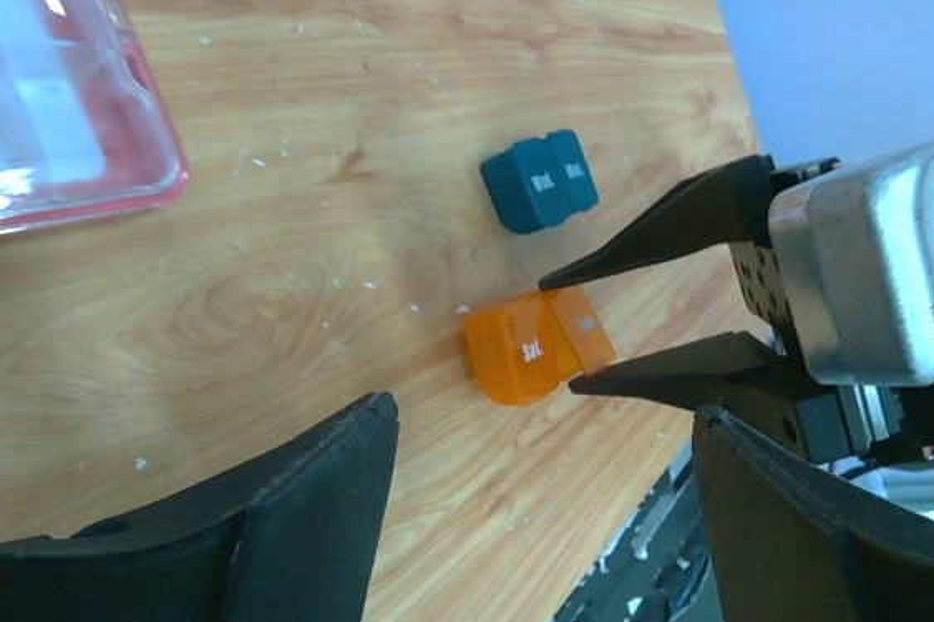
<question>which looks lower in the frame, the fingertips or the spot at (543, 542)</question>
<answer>The spot at (543, 542).</answer>
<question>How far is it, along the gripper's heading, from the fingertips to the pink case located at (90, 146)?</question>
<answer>55 mm.</answer>
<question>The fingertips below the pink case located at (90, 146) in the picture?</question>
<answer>Yes.</answer>
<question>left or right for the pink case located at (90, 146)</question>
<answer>Left.</answer>
